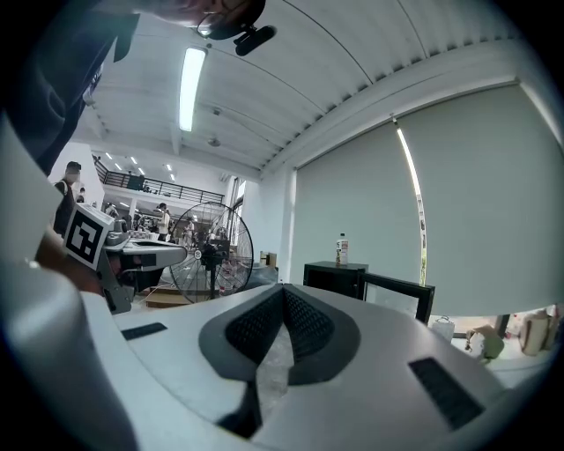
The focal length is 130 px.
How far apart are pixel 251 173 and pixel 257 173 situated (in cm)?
14.1

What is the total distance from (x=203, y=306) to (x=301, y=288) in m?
0.073

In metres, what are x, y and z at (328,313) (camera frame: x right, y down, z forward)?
(0.025, 0.052, 0.068)

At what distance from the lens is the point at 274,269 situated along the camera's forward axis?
6.131ft

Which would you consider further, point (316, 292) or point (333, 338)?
point (316, 292)

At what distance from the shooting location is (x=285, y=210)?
193.2 cm

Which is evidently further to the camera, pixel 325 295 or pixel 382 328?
pixel 325 295

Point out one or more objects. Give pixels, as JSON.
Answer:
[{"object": "fridge", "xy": [334, 274]}]

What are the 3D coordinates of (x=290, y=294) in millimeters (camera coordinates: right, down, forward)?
(3, 55, 98)

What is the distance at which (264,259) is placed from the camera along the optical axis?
2.060 meters

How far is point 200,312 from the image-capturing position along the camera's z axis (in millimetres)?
63

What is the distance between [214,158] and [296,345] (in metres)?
2.887

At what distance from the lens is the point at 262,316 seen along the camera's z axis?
79mm

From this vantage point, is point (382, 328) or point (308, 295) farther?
point (308, 295)

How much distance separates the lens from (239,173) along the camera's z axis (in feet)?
8.349

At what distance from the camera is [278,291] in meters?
0.099

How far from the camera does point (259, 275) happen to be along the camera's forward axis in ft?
5.619
